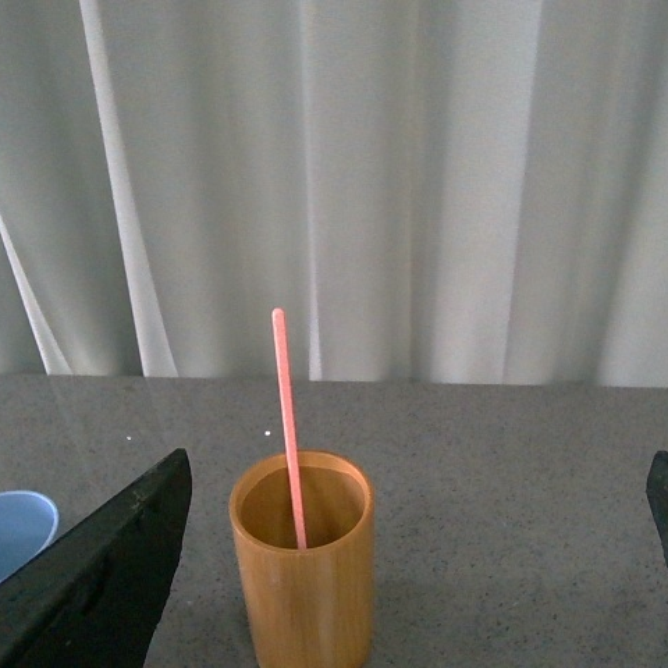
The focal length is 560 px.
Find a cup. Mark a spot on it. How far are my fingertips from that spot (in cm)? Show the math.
Where the fingertips would meet: at (407, 465), depth ≈ 10.0 cm
Cup: at (309, 597), depth ≈ 29.5 cm
Ahead = object depth - fingertip depth = 29.5 - 10.0 = 19.5 cm
Right of the fingertips ≈ -3.7 cm
Down from the fingertips ≈ 11.5 cm
Total distance = √(ahead² + right² + down²) = √(19.5² + (-3.7)² + 11.5²) = 22.9 cm
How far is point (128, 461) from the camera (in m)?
0.534
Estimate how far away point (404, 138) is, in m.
0.525
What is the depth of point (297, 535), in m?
0.339
